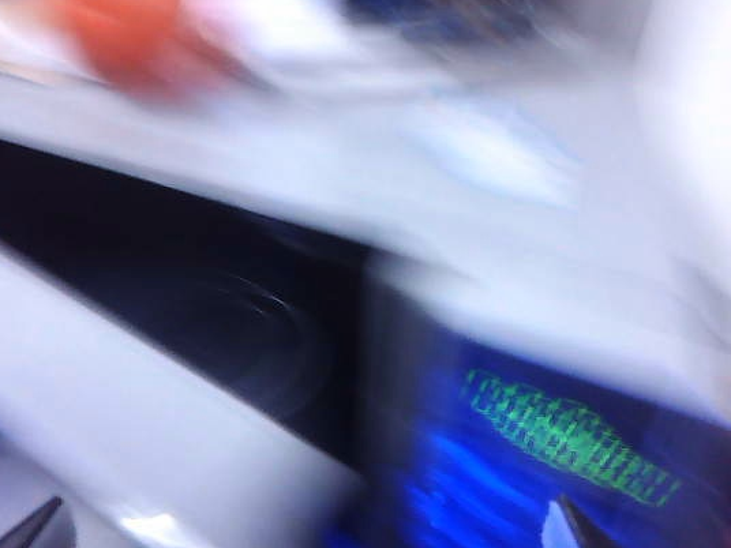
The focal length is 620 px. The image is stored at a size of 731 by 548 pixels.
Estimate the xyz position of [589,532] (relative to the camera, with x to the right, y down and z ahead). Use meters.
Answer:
(0.031, 0.036, 0.087)

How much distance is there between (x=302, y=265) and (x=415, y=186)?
54mm

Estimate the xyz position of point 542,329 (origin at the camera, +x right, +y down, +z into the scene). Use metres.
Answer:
(0.049, 0.015, 0.172)

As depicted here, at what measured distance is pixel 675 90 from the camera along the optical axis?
1.219ft

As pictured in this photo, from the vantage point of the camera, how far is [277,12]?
0.426 m

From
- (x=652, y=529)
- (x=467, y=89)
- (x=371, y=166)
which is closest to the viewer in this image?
(x=652, y=529)

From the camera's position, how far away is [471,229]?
0.211 metres

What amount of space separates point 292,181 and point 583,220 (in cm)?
10.6

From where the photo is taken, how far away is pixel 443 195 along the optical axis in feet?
0.755

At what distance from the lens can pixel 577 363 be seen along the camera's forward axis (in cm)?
16.1

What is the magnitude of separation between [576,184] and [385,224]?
0.089 m

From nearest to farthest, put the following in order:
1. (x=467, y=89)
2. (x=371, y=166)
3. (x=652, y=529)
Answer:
(x=652, y=529) → (x=371, y=166) → (x=467, y=89)

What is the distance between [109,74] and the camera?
9.75 inches

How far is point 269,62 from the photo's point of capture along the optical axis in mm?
329

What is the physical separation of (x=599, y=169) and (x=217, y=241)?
16.1cm

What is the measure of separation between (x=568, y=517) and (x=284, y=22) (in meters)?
0.381

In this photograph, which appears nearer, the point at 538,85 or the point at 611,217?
the point at 611,217

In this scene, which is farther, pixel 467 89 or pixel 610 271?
pixel 467 89

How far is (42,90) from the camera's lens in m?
0.273

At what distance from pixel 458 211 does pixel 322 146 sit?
0.069 metres

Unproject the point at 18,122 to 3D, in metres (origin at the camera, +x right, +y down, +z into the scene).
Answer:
(-0.138, -0.061, 0.248)

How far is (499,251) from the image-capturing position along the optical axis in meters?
0.202
